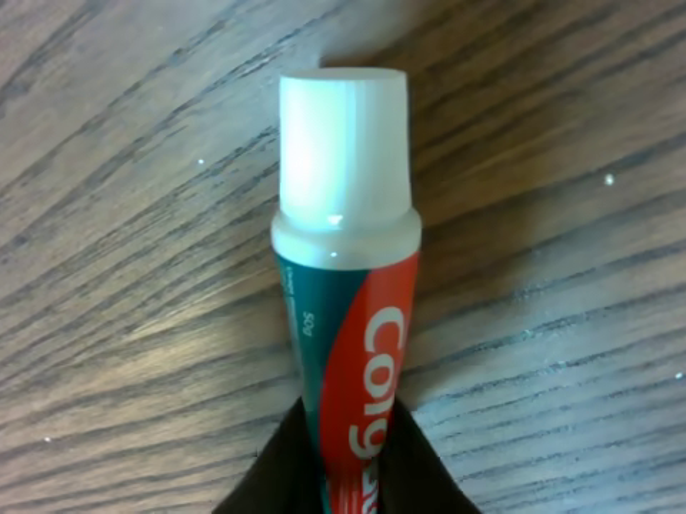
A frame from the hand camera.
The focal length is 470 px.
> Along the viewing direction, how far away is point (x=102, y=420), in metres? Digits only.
0.11
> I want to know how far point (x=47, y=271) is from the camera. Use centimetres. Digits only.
10
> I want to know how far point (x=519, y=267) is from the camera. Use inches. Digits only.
3
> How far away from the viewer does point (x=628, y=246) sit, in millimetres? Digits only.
78
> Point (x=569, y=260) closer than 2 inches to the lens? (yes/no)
No
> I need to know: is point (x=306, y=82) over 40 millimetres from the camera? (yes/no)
Yes
